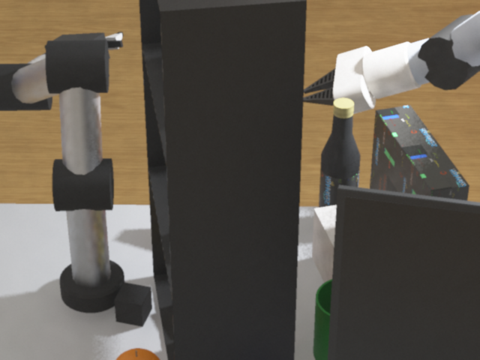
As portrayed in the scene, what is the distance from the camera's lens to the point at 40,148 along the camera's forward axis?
3.650 m

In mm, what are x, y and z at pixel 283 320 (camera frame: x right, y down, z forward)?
(55, 176, 1536)

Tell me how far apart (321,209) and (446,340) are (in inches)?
19.32

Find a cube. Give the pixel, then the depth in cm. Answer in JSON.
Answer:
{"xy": [133, 304], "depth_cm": 173.4}

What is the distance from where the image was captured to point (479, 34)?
5.621 feet

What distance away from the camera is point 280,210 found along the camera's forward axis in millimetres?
1435

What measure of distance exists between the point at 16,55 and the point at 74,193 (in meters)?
2.536

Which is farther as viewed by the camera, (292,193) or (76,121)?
(76,121)

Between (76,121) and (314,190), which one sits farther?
(314,190)

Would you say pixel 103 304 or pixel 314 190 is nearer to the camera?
pixel 103 304

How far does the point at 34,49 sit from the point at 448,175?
2.778 m

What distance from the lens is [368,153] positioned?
362.7 centimetres

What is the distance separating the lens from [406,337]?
138.1cm

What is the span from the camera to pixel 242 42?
1.299 meters

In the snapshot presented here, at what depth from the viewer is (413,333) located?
4.510ft

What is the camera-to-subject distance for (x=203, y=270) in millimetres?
1468

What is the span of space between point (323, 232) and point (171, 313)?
0.827 ft

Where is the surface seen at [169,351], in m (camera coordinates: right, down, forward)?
(-0.098, 0.239, 1.704)
